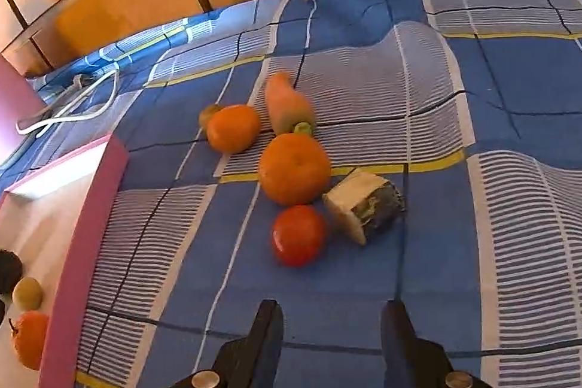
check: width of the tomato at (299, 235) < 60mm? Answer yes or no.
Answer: Yes.
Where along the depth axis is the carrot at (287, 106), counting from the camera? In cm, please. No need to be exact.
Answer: ~24cm.
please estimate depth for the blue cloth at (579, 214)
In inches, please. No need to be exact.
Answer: ~6in.
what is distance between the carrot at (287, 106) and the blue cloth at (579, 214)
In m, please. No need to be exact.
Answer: ~0.19m.
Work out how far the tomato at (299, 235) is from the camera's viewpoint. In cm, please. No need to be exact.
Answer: ~17cm.
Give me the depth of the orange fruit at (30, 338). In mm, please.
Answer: ~157mm.
